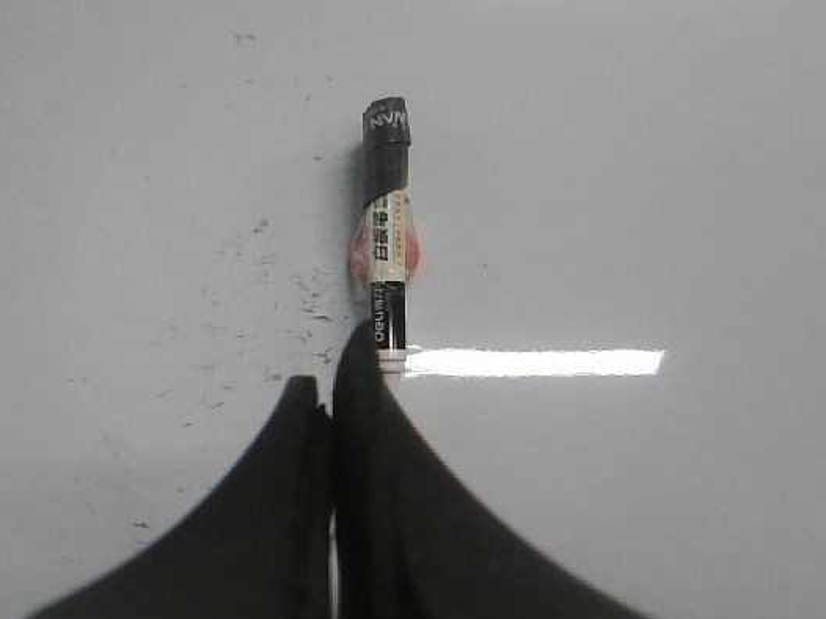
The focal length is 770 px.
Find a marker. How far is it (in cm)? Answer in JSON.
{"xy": [385, 245], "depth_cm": 31.7}
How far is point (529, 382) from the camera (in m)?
0.332
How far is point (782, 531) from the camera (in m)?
0.319
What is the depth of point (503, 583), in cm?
6.6
